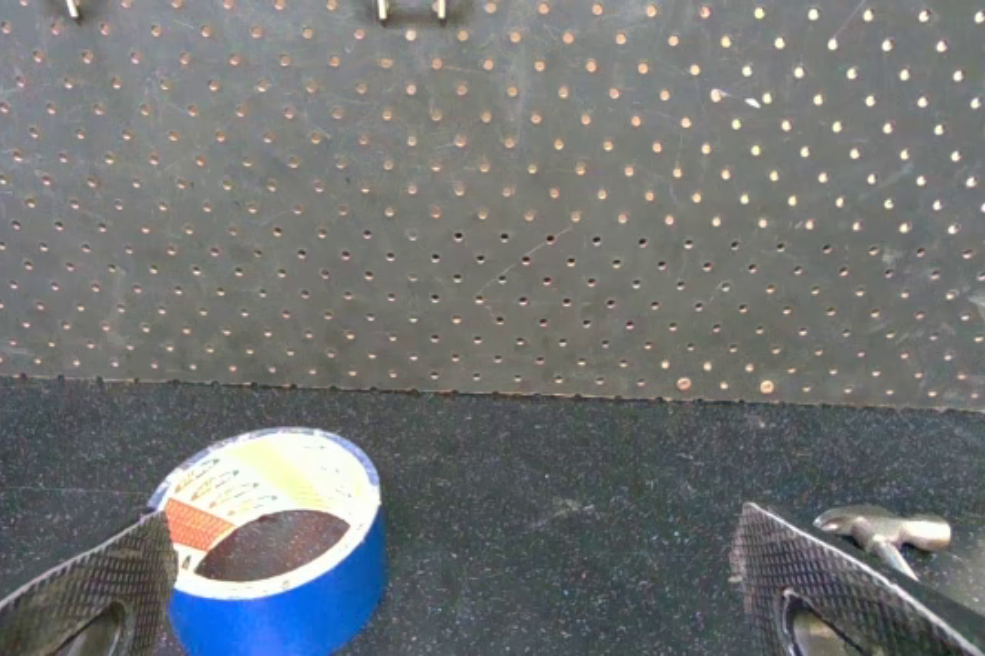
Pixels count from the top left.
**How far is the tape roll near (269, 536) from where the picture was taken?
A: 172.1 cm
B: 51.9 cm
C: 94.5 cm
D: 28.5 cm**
D

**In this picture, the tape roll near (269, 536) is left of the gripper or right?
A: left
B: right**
A

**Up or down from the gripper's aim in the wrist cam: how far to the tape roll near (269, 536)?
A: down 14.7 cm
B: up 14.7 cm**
A

